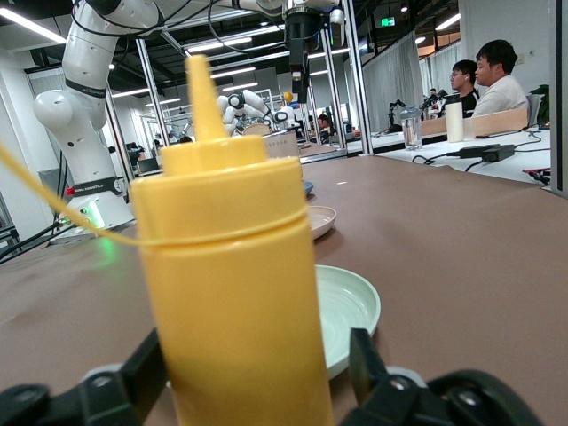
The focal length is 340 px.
What's the spacing between the jaw tips and the yellow squeeze bottle seen at (232, 274)?
Answer:
The gap from the gripper tips to the yellow squeeze bottle seen at (232, 274) is around 76 millimetres.
